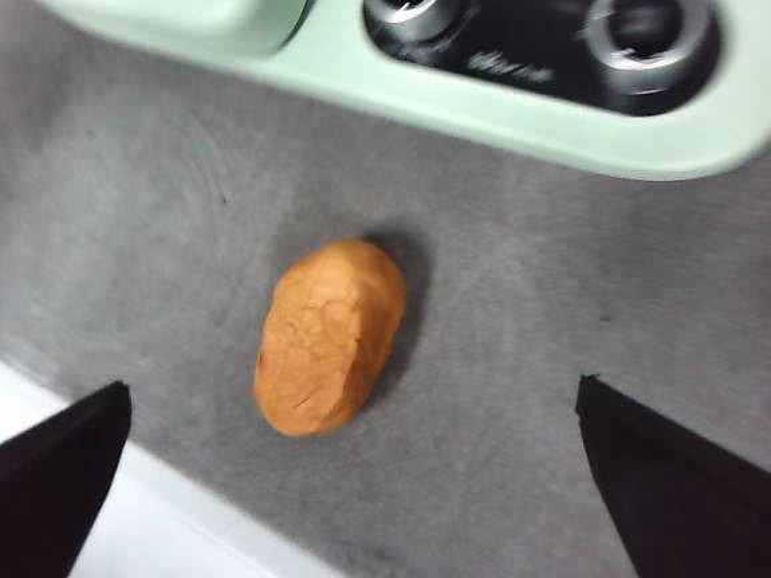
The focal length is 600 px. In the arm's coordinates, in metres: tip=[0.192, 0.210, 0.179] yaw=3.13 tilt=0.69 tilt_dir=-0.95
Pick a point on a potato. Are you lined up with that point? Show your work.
Potato: at (330, 334)
Going straight down, the gripper lands at: (509, 379)
Offset right in the image ≈ -0.063 m
Offset up in the image ≈ 0.017 m
Image right, in the arm's axes = (cos(yaw), sin(yaw)) = (cos(3.13), sin(3.13)) = (-1.000, 0.012)
Image up, in the arm's axes = (-sin(yaw), cos(yaw)) = (-0.012, -1.000)
Move = offset right · image right + offset up · image up = -0.063 · (-1.000, 0.012) + 0.017 · (-0.012, -1.000) = (0.063, -0.018) m
New position = tip + move = (0.192, 0.210) + (0.063, -0.018) = (0.255, 0.192) m
Distance to move = √(0.063² + (-0.018)²) = 0.066 m
Lined up (within 0.02 m)? 0.066 ≥ 0.02, so no
